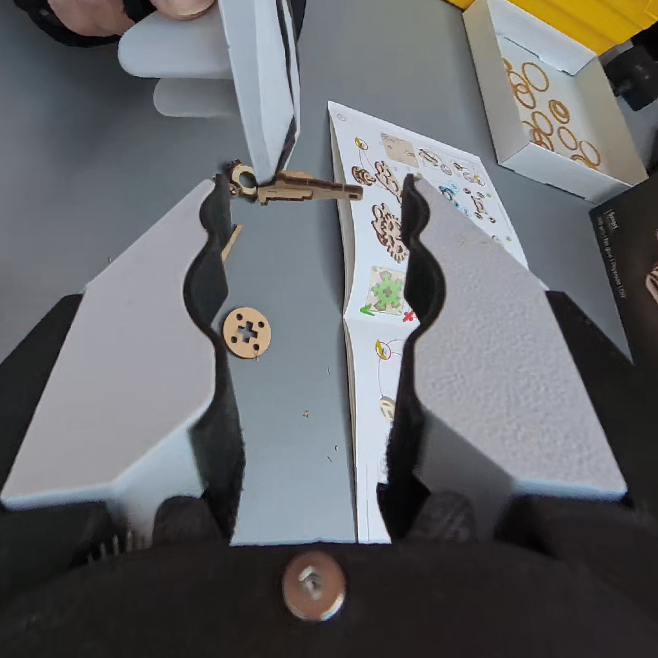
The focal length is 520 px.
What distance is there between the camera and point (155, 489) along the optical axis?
71mm

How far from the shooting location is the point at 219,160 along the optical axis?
26.7cm

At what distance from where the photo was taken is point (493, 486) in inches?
2.74

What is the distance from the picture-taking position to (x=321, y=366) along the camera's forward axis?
266mm

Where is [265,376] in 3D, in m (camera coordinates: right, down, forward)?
(-0.029, 0.017, 0.249)

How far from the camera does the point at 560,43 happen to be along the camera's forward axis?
494mm

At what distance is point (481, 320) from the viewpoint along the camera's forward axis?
0.289 feet

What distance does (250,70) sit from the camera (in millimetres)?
153

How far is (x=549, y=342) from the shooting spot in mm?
85

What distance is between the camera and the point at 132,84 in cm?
25.2

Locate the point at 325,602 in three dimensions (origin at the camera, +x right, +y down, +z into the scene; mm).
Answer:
(0, 25, 58)
